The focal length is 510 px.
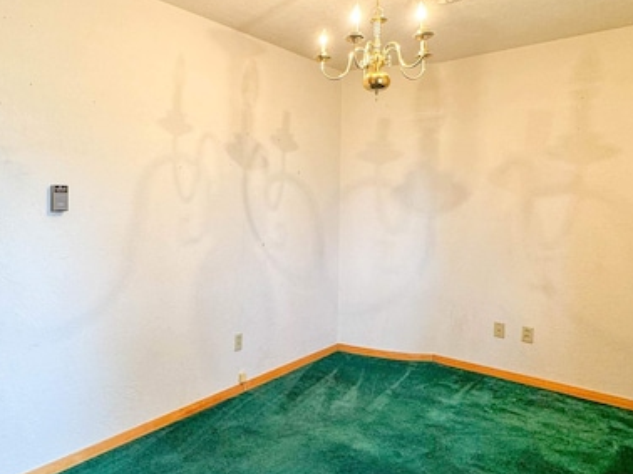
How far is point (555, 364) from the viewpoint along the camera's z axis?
12.6 feet

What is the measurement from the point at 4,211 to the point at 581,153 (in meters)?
3.55

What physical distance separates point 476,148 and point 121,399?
313 cm

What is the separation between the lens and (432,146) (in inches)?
170

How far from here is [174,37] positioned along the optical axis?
296 centimetres

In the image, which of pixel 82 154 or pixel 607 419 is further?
pixel 607 419

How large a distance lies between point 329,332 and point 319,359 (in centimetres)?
28

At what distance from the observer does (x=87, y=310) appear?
2.50 meters

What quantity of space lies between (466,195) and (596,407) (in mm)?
1724

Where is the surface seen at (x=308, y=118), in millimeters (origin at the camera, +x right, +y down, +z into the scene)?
(-82, -927, 4161)

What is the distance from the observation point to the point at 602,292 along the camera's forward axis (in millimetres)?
3665

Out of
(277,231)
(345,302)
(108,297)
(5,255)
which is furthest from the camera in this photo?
(345,302)

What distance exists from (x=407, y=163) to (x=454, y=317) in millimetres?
1310

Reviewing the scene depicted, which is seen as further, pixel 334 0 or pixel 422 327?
pixel 422 327

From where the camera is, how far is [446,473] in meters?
2.53

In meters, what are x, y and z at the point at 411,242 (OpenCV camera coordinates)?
(0.76, 0.06, 4.39)

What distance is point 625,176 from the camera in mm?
3592

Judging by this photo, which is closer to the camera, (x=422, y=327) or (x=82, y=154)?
(x=82, y=154)

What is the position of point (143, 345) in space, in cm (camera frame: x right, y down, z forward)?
(-99, 62, 279)

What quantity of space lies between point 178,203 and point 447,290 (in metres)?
2.36

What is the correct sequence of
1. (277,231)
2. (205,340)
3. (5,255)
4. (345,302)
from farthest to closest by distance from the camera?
(345,302) → (277,231) → (205,340) → (5,255)

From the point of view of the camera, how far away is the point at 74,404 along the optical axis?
2431mm

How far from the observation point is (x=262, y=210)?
12.0ft
